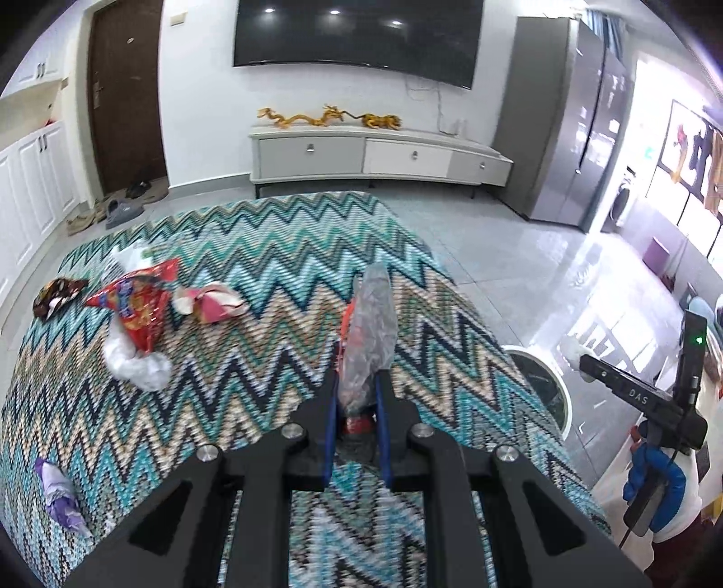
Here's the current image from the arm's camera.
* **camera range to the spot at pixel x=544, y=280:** 1219mm
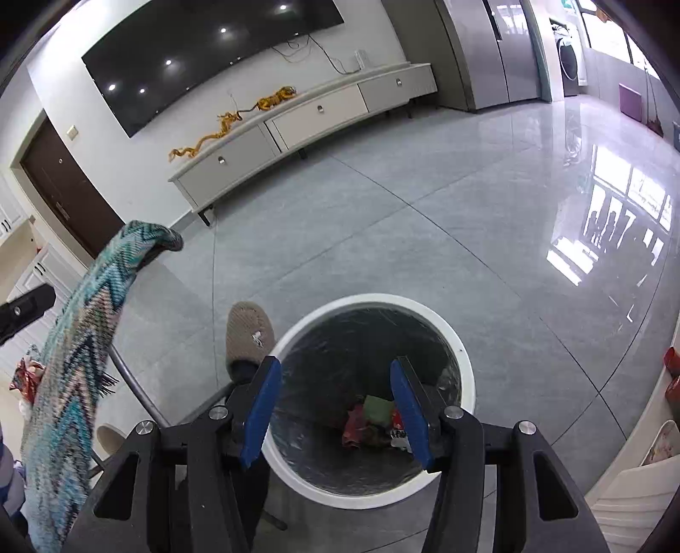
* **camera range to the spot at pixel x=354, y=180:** 1089mm
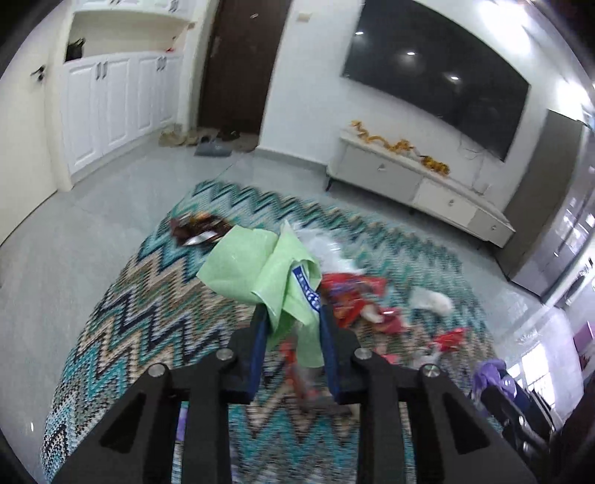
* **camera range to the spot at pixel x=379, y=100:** 1308mm
